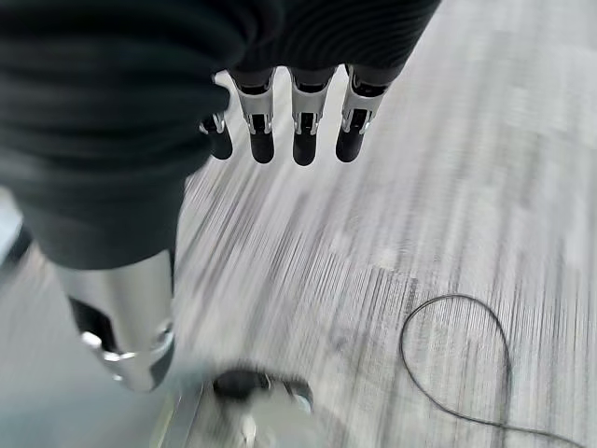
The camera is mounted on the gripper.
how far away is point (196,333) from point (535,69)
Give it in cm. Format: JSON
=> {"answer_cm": 107.3}
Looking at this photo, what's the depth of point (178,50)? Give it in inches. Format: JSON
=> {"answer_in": 2.0}
